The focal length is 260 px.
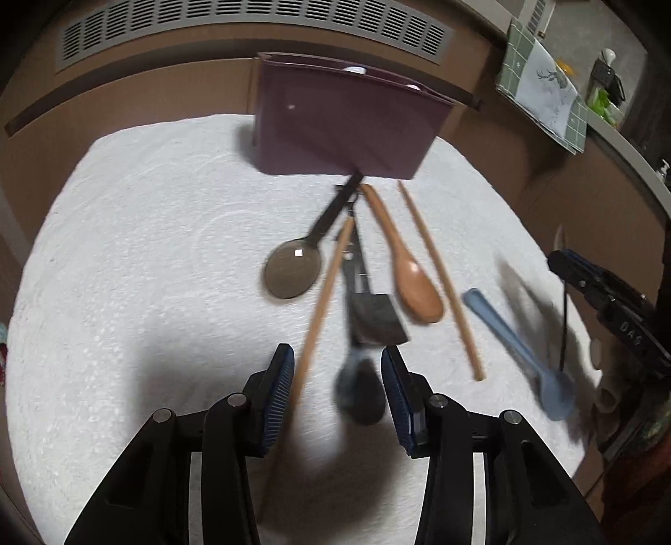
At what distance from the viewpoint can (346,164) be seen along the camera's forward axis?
0.228 meters

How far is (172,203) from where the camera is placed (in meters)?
0.167

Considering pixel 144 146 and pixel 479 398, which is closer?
pixel 479 398

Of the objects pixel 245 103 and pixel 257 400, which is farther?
pixel 245 103

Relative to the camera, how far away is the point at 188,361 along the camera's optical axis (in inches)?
4.45

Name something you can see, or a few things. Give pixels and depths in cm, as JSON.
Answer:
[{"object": "purple utensil holder", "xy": [336, 121], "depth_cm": 18.5}, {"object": "wooden spoon", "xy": [413, 276], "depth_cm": 17.0}, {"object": "black spatula", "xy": [373, 318], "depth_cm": 14.9}, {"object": "grey plastic spoon", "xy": [293, 268], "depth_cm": 14.8}, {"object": "blue spoon", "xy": [520, 352], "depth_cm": 16.5}, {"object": "dark metal spoon", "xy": [360, 394], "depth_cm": 12.6}]

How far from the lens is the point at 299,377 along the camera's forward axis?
0.409 feet

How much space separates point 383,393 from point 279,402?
0.209ft

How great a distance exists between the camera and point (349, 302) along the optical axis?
15.7cm

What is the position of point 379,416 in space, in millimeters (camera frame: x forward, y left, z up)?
(121, -22, -69)

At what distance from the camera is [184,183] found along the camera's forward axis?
18.2 centimetres

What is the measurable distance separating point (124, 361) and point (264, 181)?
0.176 m

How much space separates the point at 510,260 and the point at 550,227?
641 mm

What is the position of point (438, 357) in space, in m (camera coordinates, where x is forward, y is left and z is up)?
(0.149, -0.064, -0.046)

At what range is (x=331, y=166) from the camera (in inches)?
8.88

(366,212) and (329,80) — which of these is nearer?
(329,80)

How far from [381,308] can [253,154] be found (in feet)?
0.645

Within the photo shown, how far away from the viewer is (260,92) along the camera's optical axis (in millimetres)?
159
